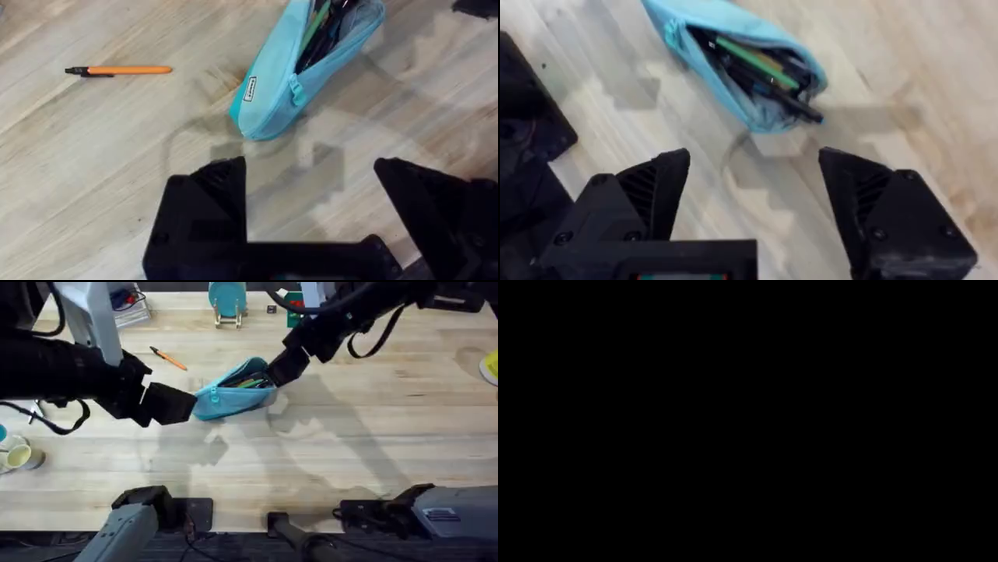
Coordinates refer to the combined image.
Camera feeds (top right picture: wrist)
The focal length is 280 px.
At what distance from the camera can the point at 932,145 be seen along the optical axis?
0.35 metres

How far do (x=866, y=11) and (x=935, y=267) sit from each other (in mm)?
323

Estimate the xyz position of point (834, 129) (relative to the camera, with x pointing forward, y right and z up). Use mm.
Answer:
(364, 104, 8)

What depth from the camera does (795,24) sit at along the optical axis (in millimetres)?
359

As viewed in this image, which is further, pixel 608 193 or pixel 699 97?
pixel 699 97

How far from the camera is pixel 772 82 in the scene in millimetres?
336

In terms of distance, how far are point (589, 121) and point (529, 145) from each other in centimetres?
10.0

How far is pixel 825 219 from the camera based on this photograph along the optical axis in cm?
37.8

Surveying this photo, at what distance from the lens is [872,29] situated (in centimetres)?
34.5

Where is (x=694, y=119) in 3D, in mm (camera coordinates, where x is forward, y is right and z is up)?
(393, -79, 23)

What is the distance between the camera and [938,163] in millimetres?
348

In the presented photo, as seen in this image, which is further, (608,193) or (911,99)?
(911,99)

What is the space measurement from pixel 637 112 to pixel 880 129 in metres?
0.33

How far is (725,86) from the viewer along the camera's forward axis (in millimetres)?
299

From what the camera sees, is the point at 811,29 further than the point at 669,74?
No

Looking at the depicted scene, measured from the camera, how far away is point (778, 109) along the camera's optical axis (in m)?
0.32

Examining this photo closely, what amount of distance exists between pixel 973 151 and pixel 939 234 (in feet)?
0.99
